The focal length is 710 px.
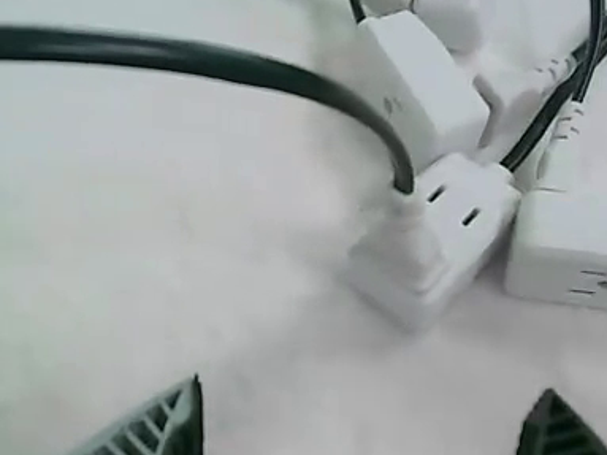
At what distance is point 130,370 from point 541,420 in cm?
13.1

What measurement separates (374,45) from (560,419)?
14.7cm

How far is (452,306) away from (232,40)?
0.435 feet

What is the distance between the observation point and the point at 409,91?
0.716 feet

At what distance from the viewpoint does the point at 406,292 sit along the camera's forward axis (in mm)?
195

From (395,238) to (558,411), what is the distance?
0.074m

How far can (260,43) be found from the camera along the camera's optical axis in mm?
272

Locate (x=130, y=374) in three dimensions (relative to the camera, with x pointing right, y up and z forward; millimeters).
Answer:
(-51, -44, 208)

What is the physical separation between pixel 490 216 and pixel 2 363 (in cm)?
15.1

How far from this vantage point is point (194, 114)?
257 mm

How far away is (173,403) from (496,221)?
0.405ft

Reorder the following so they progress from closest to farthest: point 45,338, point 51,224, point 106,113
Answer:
point 45,338, point 51,224, point 106,113

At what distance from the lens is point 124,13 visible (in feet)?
0.939

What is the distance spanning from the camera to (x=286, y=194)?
9.33 inches

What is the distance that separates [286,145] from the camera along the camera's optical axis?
0.248 meters

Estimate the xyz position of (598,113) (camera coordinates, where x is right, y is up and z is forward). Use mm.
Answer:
(95, 37, 245)

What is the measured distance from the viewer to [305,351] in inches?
8.21

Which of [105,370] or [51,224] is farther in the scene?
[51,224]

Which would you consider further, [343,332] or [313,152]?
[313,152]

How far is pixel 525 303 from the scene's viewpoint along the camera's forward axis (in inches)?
8.37

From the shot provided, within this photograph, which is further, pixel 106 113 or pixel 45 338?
pixel 106 113

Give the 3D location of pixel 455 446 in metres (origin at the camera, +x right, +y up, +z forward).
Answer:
(0.040, -0.058, 0.193)

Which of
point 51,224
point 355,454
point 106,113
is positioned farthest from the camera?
point 106,113
